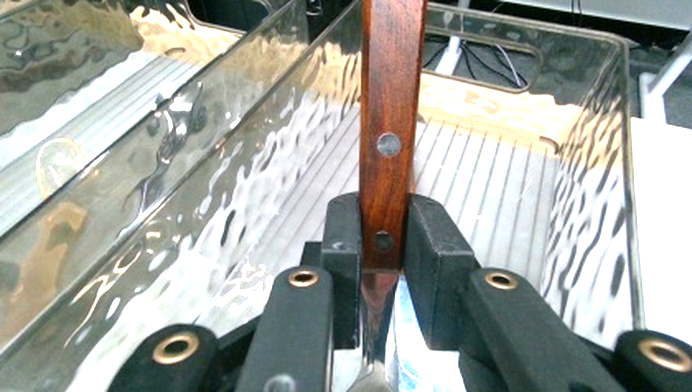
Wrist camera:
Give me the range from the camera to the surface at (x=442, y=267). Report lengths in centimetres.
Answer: Estimated at 7.1 cm.
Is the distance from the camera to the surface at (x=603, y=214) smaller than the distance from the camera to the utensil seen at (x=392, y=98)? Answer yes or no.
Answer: No.
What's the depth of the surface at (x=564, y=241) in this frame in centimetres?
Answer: 17.5 cm, roughly.
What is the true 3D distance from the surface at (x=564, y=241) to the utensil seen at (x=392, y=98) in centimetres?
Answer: Looks like 14.4 cm.
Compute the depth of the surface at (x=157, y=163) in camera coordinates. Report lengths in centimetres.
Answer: 16.6 cm.
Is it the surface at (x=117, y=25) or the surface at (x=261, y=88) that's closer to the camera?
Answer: the surface at (x=261, y=88)
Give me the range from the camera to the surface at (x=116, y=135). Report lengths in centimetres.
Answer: That's 25.7 cm.
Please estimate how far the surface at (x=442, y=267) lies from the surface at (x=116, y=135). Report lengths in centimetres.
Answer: The distance is about 26.9 cm.
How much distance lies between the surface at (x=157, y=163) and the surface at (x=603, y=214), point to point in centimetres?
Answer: About 19.3 cm apart.
